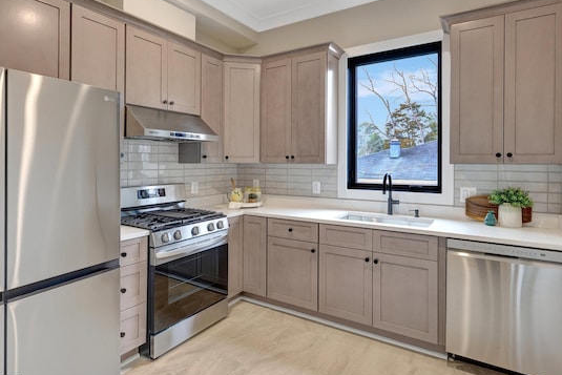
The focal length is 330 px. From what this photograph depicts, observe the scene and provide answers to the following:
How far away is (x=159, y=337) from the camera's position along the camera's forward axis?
241 cm

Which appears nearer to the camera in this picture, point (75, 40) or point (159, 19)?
point (75, 40)

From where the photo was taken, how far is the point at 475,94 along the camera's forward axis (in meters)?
2.43

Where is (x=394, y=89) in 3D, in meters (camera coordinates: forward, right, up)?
(3.16, 1.10, 0.95)

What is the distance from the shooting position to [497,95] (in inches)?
92.5

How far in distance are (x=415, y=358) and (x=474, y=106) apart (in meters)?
1.89

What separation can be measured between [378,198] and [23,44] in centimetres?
290

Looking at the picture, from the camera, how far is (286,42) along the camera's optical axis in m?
3.67

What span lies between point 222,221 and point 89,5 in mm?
1864

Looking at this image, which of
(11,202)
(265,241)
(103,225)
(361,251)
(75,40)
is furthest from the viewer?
(265,241)

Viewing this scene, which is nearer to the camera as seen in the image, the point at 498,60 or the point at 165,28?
the point at 498,60

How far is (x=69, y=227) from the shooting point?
61.4 inches

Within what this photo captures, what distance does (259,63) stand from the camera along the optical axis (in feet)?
11.5

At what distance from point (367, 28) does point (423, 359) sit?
9.47ft

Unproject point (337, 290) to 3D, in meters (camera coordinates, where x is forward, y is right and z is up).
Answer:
(2.80, 0.47, -0.85)

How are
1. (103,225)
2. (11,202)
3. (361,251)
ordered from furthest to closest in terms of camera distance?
1. (361,251)
2. (103,225)
3. (11,202)

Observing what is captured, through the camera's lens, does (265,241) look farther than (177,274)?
Yes

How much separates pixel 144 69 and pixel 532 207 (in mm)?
3180

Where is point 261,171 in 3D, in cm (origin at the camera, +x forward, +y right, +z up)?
(394, -24, 19)

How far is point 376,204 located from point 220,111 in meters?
1.82

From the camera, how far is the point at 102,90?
5.50 ft

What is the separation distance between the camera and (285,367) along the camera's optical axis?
7.67 feet

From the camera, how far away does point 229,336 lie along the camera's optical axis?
2719mm
